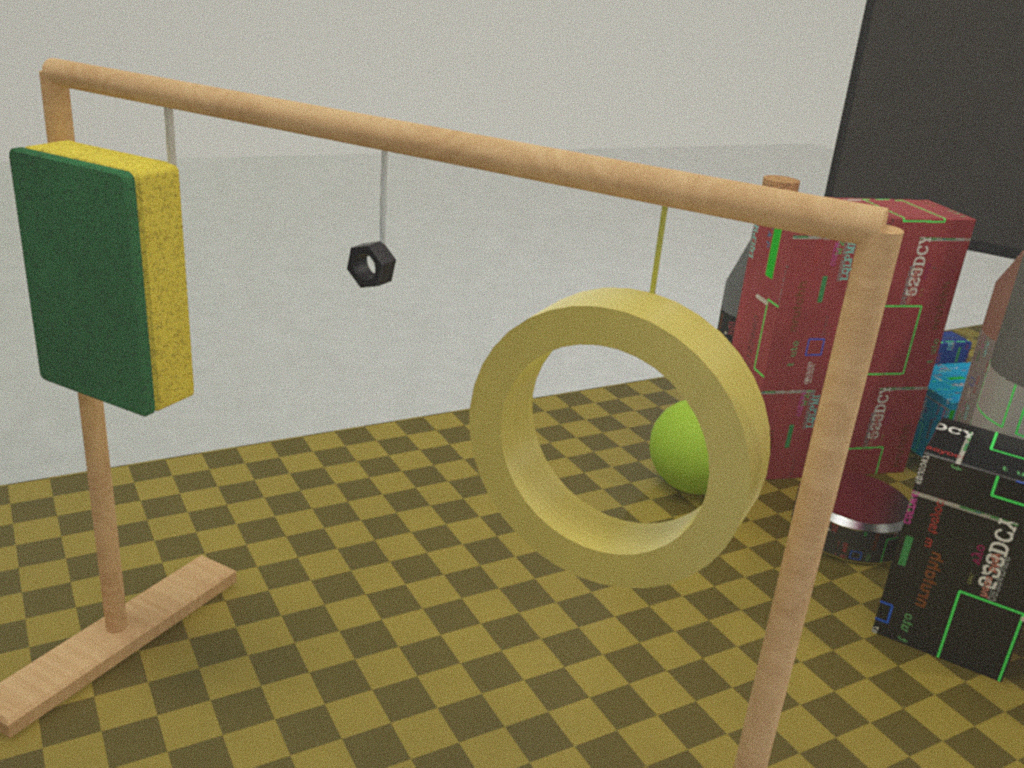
Which one is farther, camera-wise: the box at (x=806, y=321) or the nut at (x=379, y=259)?
[A] the box
[B] the nut
[A] the box

The sponge at (x=105, y=272) closer than the can at (x=864, y=520)?
[A] No
[B] Yes
[B] Yes

i need the depth for the spot at (x=417, y=239)
[A] 884.9 cm
[B] 376.0 cm
[C] 576.8 cm
[D] 245.1 cm
[B] 376.0 cm

